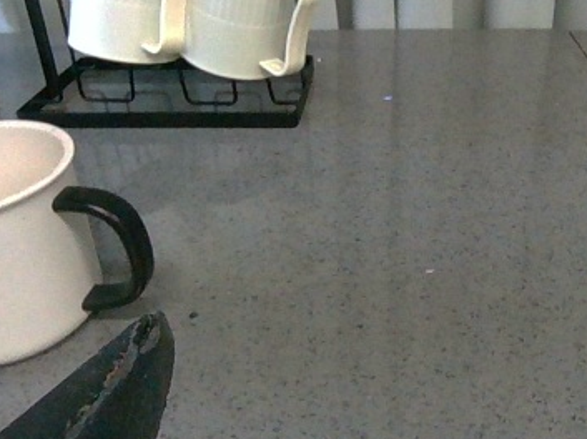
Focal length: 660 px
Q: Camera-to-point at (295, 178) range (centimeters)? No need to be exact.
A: 46cm
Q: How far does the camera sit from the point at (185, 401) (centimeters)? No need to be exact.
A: 30cm
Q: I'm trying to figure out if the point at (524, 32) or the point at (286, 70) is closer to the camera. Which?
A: The point at (286, 70)
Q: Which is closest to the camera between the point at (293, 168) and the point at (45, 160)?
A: The point at (45, 160)
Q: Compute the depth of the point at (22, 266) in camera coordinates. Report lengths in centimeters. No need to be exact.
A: 30cm
